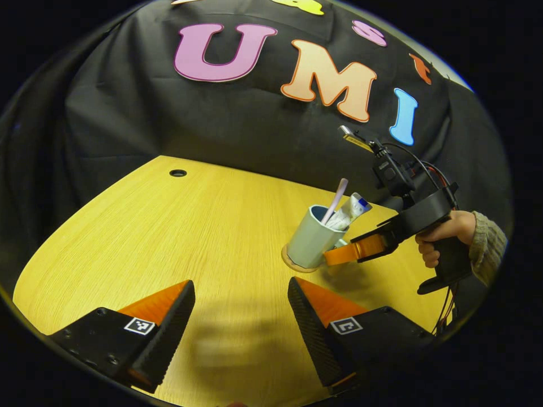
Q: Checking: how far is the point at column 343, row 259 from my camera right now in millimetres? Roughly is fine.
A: I'd estimate 242 mm.
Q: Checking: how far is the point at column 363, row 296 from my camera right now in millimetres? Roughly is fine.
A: I'd estimate 274 mm.
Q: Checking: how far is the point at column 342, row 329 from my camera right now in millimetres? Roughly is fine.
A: I'd estimate 64 mm.
